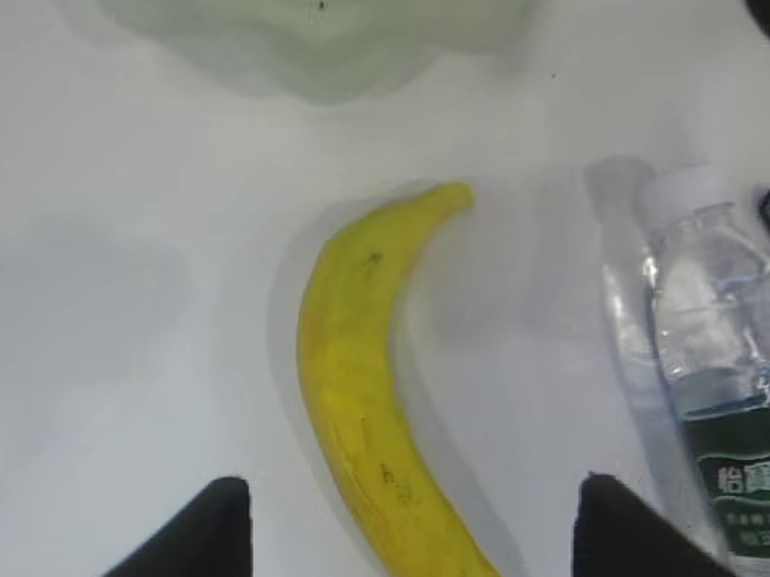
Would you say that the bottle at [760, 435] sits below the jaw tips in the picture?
Nope

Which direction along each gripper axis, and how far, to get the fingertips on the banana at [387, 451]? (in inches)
Left: 0.3 inches, down: 2.3 inches, forward: 4.9 inches

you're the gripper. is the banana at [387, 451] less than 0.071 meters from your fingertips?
Nope

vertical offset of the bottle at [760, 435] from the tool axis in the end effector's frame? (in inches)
Down: 2.2 inches

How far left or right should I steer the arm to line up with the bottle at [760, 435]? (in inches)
Right: 5.0 inches

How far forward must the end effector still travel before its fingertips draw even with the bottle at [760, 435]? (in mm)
Approximately 135 millimeters

